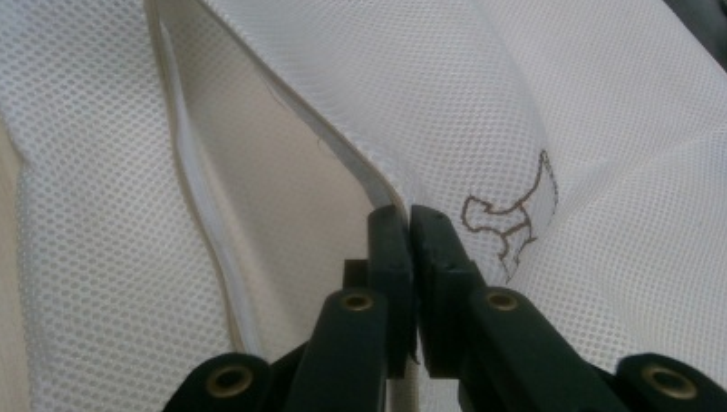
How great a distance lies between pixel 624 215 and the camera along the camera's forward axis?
240 mm

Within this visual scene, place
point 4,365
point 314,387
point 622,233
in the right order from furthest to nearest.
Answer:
point 622,233, point 4,365, point 314,387

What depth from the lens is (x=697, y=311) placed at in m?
0.226

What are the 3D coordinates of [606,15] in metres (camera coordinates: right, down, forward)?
(0.183, -0.144, 0.295)

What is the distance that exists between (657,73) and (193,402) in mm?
353

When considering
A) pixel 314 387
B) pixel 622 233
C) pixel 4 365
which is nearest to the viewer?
pixel 314 387

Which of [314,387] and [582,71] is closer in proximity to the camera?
[314,387]

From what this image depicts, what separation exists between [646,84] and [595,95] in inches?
1.77

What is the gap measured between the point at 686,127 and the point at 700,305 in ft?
0.409

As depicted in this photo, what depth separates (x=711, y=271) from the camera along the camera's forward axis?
237 millimetres

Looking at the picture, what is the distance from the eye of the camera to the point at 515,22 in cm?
27.9

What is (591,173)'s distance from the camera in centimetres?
24.5

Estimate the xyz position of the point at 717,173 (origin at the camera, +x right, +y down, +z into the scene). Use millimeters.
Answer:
(238, -22, 261)

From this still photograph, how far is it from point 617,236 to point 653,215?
0.110 feet

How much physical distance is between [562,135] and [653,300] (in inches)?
4.38

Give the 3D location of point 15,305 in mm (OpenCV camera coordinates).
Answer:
(-149, 43, 168)

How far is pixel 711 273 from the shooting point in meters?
0.237

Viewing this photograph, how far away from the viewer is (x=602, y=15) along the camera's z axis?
29.4 cm

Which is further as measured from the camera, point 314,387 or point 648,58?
point 648,58

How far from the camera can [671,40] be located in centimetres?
29.5

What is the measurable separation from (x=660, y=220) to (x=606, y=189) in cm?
4.0

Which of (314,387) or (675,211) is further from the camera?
(675,211)

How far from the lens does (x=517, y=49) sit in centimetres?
27.1
